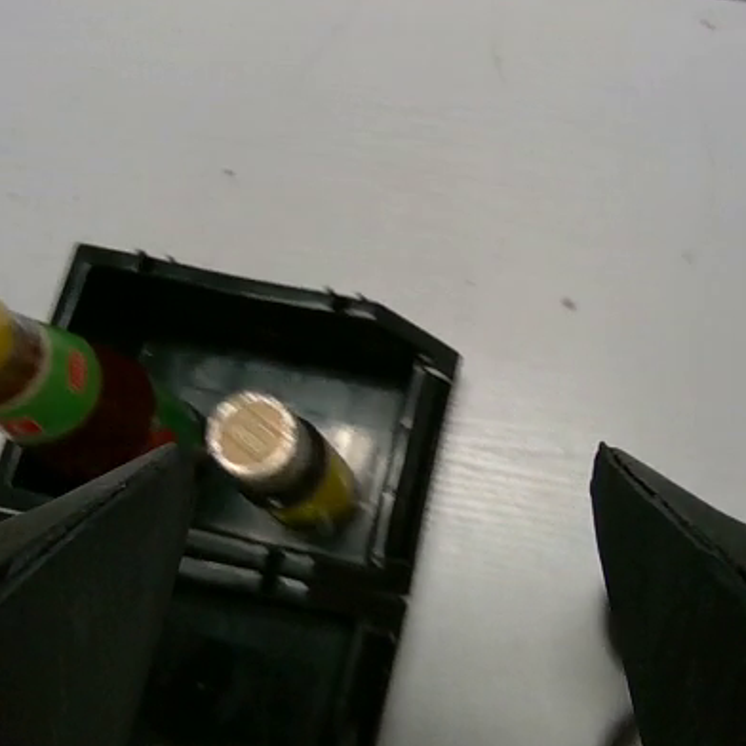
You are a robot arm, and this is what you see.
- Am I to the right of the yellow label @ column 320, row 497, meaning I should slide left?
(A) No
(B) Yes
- B
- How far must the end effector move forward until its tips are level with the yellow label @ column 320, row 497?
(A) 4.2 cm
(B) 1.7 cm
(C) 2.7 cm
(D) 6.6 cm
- D
